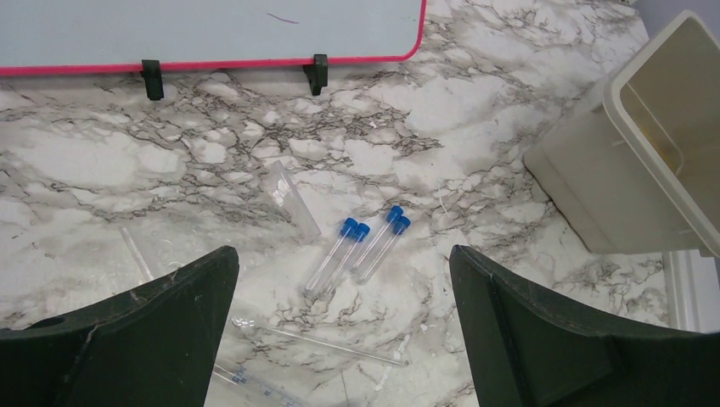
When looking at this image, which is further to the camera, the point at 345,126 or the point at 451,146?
the point at 451,146

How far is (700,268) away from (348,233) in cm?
55.9

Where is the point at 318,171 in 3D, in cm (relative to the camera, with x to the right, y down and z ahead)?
(-4.5, -3.6, 37.0)

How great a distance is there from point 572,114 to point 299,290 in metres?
0.415

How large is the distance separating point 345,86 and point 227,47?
133mm

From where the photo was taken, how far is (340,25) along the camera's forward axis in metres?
0.360

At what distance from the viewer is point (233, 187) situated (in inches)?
13.15

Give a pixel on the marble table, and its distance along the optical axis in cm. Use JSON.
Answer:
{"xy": [509, 128], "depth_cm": 49.4}

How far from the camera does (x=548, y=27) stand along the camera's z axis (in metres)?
0.599

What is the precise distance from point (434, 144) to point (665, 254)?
16.05 inches

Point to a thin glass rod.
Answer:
(318, 339)

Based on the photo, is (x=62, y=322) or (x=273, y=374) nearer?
(x=62, y=322)

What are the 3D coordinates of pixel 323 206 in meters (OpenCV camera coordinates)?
(-0.039, -0.001, 0.361)

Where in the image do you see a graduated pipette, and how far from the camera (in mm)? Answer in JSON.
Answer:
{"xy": [247, 381], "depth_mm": 291}

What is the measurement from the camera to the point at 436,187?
420mm

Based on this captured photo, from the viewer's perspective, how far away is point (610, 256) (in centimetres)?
50.0

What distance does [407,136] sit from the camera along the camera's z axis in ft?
1.393

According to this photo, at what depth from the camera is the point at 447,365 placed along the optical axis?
365mm

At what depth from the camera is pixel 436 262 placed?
39.3 centimetres

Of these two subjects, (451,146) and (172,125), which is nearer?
(172,125)
